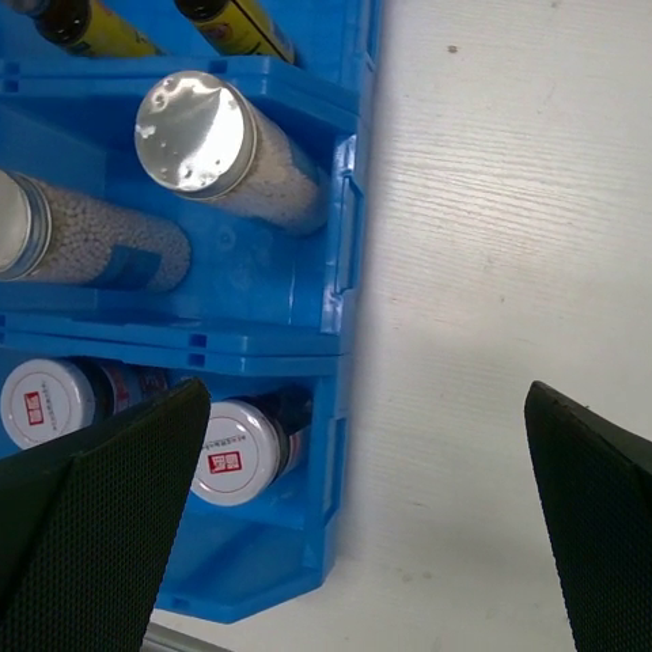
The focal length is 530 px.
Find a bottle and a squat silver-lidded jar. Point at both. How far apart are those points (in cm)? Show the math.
Bottle: pixel (83, 27), depth ≈ 31.2 cm
Squat silver-lidded jar: pixel (207, 146), depth ≈ 24.7 cm
Gap in the image plane ≈ 13.4 cm
Depth gap = 31.2 - 24.7 = 6.5 cm
Straight-line distance = sqrt(gap in the image plane^2 + depth gap^2) = sqrt(13.4^2 + 6.5^2) = 14.9 cm
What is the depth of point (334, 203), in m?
0.338
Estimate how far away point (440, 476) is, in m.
0.382
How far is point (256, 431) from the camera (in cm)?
30.4
